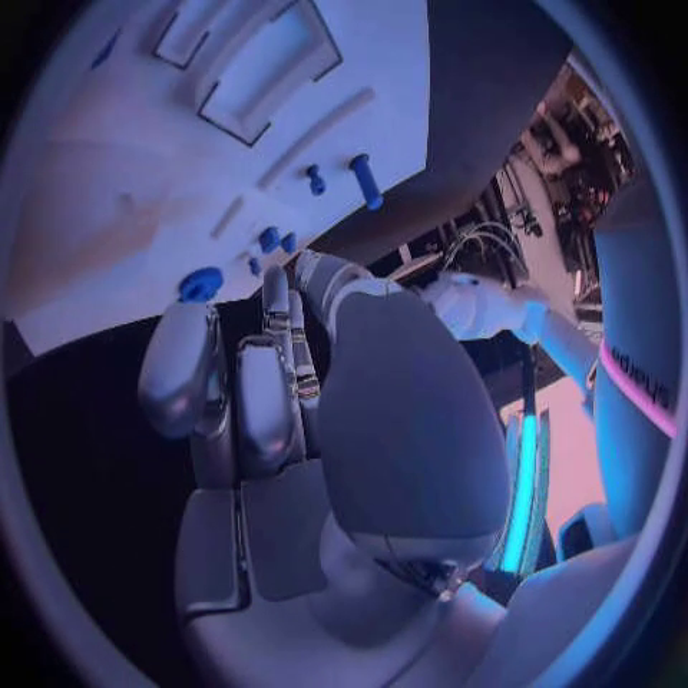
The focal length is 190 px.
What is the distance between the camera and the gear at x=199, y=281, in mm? 199 mm
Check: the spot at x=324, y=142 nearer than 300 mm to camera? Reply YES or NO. YES
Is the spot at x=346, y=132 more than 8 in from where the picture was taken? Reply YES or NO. NO
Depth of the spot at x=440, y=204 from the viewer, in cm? 37.5 cm
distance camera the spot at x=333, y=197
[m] 0.202 m
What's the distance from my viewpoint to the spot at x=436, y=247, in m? 1.431 m
